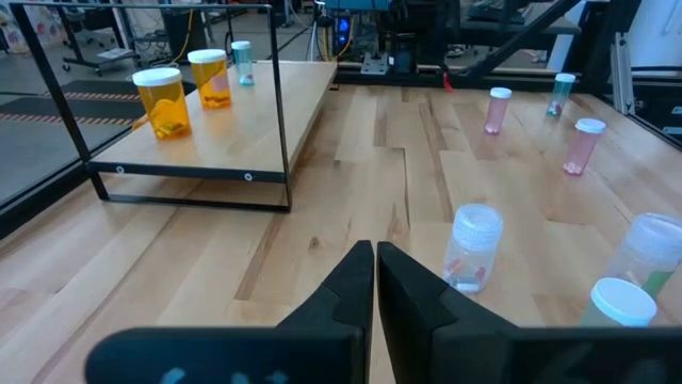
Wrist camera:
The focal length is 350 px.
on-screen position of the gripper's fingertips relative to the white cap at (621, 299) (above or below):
above
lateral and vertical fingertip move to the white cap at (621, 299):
0.13m to the right, 0.06m down
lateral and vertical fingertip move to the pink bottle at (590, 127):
0.25m to the right, 0.00m up
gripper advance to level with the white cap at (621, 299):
0.05m
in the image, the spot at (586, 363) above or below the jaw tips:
below
